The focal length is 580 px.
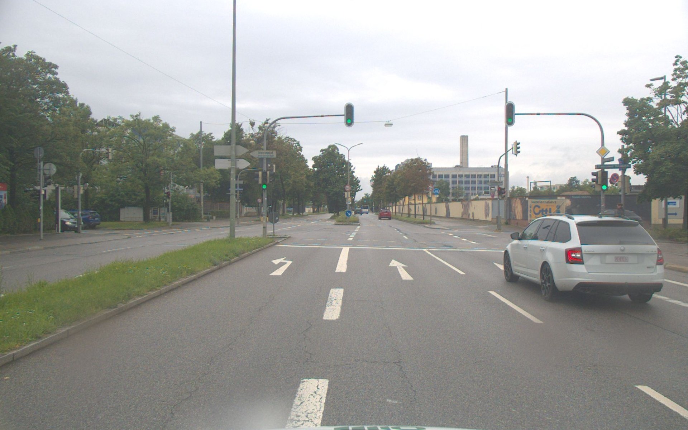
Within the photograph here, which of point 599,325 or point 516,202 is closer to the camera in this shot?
point 599,325

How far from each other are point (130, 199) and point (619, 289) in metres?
65.3

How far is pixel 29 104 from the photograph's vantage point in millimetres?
31321

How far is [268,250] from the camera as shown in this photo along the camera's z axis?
21022 mm

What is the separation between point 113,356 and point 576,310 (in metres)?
6.79

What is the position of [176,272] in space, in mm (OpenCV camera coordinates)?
(-3449, 1162, 11543)

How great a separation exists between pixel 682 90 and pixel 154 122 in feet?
147

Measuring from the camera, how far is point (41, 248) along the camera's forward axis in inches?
973

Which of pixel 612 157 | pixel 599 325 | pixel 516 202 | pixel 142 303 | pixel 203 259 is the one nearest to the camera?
pixel 599 325

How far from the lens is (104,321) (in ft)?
24.9

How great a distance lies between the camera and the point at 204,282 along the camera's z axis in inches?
458

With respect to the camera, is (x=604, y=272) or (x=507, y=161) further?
(x=507, y=161)

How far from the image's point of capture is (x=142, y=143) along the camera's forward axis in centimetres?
5993

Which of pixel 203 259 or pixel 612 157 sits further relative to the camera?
pixel 612 157

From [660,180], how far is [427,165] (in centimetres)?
3820

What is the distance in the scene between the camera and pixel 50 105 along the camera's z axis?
35.9 meters

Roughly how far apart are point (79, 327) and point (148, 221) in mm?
52313

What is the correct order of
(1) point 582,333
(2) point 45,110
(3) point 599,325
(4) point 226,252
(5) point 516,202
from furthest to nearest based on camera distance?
1. (5) point 516,202
2. (2) point 45,110
3. (4) point 226,252
4. (3) point 599,325
5. (1) point 582,333

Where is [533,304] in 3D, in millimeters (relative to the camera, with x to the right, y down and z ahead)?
(3056, 1476, 9621)

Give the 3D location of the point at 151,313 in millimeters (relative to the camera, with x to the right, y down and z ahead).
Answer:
(-2824, 1379, 8256)

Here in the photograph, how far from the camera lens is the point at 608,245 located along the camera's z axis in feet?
27.8

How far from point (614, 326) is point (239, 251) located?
11.3m

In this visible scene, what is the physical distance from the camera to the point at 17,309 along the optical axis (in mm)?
7163
